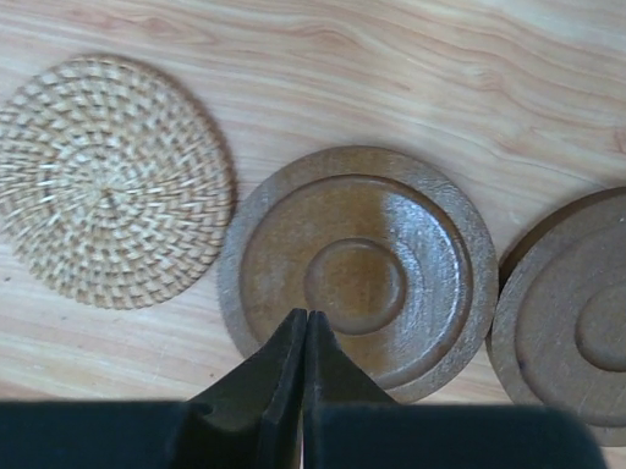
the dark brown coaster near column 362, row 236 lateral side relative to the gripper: right
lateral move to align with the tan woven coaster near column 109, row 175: left 8 cm
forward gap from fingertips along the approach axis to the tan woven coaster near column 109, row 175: 6 cm
